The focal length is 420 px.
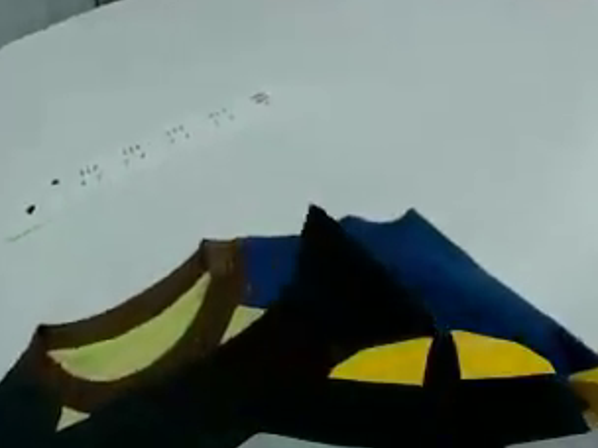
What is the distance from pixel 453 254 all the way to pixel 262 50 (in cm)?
33.7

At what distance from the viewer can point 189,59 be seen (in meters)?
0.446

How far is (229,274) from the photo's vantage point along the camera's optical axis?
0.228m

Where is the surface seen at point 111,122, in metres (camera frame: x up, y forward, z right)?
(0.084, 0.365, -0.186)

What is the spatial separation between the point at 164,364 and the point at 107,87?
0.344 meters

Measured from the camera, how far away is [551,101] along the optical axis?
1.074 feet

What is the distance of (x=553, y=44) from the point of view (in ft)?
1.388

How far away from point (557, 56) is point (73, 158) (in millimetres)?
534

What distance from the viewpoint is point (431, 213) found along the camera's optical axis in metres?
0.249

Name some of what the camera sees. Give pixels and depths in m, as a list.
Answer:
- wide white table (441,93): 0.348 m

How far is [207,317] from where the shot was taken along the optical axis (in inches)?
8.29

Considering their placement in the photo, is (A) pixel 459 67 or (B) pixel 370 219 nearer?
(B) pixel 370 219

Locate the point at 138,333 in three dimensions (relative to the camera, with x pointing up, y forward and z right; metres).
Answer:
(-0.059, 0.208, -0.089)

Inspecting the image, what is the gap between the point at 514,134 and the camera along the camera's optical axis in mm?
295

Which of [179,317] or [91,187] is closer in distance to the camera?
[179,317]

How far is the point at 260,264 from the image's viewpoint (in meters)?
0.231

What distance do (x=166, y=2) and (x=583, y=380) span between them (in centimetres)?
76.9
